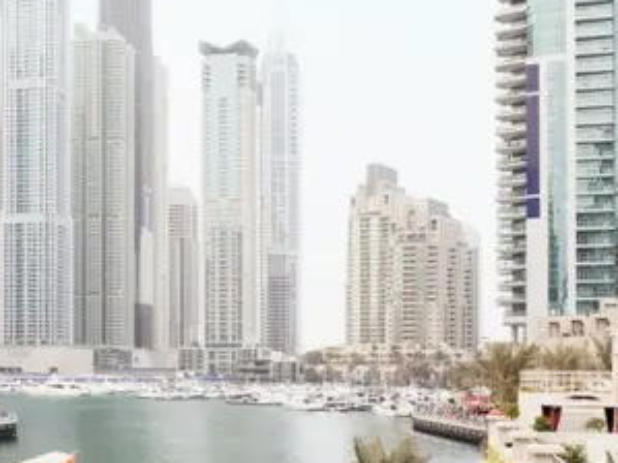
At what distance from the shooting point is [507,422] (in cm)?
2989

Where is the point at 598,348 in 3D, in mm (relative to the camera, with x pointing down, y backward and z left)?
(5620, -62686, -13934)

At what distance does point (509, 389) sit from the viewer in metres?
62.8

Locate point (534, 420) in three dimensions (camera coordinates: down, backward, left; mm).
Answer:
(4398, -30212, -5231)

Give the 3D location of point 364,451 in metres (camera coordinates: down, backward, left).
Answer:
(5.24, -30.70, -1.32)

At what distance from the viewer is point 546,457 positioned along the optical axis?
21.2 meters

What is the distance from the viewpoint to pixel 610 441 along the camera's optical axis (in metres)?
24.9

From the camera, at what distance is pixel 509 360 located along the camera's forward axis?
2690 inches

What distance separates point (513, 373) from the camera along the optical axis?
66012 mm

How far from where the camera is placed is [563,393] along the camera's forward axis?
3334cm

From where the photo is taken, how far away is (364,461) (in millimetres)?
30355

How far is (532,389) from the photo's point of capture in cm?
3847
